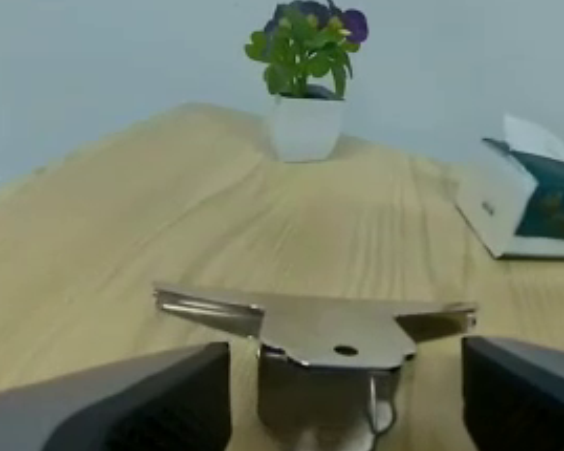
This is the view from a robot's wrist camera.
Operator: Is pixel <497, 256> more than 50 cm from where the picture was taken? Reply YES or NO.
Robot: NO
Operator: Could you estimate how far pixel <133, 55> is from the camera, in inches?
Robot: 20.1 in
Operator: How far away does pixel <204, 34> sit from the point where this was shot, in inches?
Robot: 18.4 in
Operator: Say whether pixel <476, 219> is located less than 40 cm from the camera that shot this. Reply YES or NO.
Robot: YES
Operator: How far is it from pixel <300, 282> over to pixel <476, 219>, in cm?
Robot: 16.7 cm
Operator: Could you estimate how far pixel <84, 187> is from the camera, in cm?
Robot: 24.0 cm
